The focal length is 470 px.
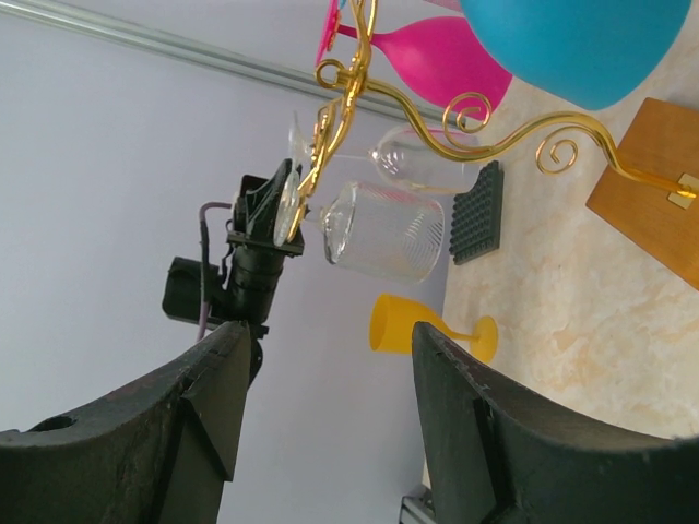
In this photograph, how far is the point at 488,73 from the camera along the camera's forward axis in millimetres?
411

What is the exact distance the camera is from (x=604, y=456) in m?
0.042

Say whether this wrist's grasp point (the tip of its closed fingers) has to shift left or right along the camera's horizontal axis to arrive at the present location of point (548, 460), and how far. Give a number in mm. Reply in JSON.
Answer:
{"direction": "right", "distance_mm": 30}

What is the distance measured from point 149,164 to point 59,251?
21.1 cm

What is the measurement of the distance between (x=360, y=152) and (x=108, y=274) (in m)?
0.514

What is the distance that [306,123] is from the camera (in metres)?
0.915

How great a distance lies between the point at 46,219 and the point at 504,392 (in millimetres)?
880

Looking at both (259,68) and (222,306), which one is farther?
(259,68)

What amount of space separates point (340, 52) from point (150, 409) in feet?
2.800

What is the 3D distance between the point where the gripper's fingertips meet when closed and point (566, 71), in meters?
0.209

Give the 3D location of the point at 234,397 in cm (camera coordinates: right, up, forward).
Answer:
(-3.0, -3.6, 12.3)

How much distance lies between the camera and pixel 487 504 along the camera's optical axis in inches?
2.93

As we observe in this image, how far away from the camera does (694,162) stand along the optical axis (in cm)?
40.1

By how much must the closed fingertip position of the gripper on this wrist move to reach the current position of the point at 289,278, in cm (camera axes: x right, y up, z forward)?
(-10.2, -0.9, 71.0)

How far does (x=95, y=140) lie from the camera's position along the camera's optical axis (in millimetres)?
815

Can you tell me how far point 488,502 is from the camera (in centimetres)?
7.4

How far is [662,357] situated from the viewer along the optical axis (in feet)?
1.361

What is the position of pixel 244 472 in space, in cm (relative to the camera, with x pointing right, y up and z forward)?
(-17.9, -35.6, 79.0)

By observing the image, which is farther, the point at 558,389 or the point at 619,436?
the point at 558,389

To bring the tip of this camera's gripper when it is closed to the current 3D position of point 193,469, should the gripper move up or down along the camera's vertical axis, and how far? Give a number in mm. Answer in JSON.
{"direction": "down", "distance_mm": 19}

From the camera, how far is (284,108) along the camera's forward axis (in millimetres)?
908

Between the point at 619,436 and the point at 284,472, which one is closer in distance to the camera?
the point at 619,436

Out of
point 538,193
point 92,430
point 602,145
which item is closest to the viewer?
point 92,430

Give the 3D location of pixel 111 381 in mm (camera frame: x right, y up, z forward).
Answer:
(-392, -197, 766)

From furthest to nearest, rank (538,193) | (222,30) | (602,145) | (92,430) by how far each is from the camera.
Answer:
(222,30) → (538,193) → (602,145) → (92,430)

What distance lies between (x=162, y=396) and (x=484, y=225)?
28.27 inches

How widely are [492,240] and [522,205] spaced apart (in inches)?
2.94
